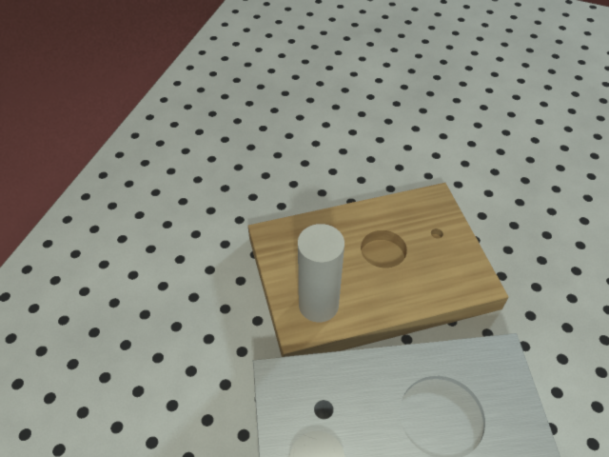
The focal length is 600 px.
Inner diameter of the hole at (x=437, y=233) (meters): 0.008
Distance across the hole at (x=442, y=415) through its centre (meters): 0.045
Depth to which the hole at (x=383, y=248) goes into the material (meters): 0.011
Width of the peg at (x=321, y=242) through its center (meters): 0.025
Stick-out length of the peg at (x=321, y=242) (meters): 0.066
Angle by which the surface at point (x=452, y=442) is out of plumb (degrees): 90
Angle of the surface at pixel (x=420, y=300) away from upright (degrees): 90
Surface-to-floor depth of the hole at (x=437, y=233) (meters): 0.006
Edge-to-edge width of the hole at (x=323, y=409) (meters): 0.010
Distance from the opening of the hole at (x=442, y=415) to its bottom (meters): 0.004
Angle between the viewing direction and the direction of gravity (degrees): 37
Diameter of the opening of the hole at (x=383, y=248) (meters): 0.031
